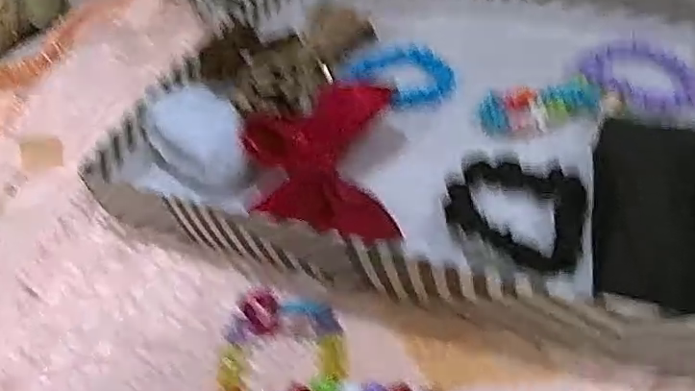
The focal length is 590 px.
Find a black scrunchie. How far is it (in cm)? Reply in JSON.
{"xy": [556, 186], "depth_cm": 24.7}
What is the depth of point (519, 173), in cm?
25.5
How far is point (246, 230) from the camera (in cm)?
23.8
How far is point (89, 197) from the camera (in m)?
0.317
